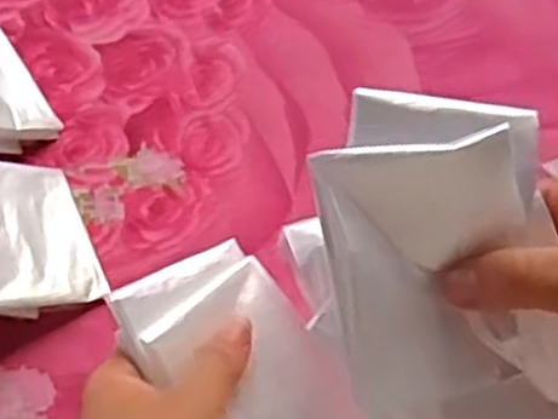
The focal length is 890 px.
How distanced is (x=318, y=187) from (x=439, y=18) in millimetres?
304

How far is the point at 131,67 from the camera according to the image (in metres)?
0.53

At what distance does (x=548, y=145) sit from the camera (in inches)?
20.48

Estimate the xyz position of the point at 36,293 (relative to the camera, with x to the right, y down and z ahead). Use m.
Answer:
(-0.115, 0.040, 0.420)

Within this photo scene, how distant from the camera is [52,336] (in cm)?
42.7

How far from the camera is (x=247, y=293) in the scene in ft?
1.15

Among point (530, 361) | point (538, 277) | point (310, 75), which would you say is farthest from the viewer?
point (310, 75)

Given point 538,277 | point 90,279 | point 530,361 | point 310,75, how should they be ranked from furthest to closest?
point 310,75, point 90,279, point 530,361, point 538,277

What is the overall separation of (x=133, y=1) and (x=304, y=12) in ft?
0.35

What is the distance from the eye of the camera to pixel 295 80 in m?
0.53

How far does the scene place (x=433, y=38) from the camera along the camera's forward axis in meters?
0.56

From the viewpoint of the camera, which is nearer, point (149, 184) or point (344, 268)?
point (344, 268)

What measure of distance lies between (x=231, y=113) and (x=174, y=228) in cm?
8.5

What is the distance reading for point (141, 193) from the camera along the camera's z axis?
47.8cm

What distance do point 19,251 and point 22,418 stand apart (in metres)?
0.08

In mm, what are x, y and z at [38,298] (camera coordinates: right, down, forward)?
(-115, 42, 420)

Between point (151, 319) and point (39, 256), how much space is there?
12.7 centimetres

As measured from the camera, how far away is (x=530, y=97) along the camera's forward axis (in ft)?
1.76

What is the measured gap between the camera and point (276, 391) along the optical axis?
13.44 inches

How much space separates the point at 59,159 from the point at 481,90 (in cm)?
25.2

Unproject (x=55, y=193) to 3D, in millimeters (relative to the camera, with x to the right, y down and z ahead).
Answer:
(-117, -9, 461)

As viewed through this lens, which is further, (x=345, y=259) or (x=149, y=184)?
(x=149, y=184)

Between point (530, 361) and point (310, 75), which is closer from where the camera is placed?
point (530, 361)
